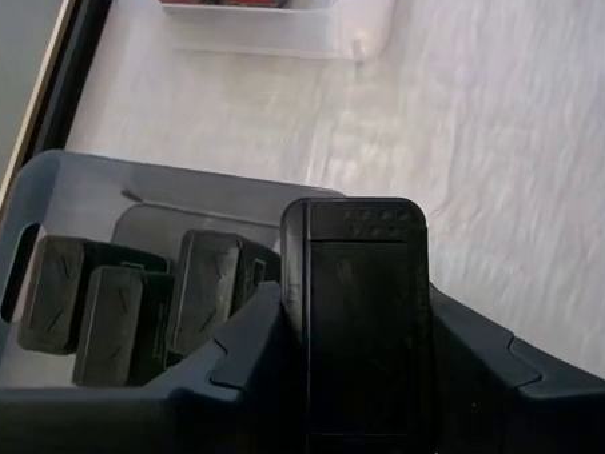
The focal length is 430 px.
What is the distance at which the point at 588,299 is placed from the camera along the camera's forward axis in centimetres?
24.5

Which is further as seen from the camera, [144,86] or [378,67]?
[144,86]

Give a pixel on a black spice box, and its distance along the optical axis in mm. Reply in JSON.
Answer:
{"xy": [355, 318], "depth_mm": 81}

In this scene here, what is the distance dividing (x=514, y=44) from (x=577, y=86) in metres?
0.047

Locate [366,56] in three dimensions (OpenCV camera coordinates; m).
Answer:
(0.044, -0.117, 0.297)

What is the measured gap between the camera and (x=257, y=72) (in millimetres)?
313

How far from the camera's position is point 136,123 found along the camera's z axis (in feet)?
1.065

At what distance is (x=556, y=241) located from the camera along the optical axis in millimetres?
254

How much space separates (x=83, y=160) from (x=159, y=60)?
0.431 feet

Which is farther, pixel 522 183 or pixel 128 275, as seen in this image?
pixel 522 183

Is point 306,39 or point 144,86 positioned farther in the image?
point 144,86

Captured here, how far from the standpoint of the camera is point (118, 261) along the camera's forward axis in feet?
0.775

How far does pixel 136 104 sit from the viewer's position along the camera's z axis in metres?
0.327

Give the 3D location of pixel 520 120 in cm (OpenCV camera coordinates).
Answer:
(13.7, -6.7, 27.0)

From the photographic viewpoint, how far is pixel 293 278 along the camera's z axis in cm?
8.5

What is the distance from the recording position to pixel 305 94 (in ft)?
0.992

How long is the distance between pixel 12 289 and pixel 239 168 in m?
0.154

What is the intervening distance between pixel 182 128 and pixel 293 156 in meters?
0.087
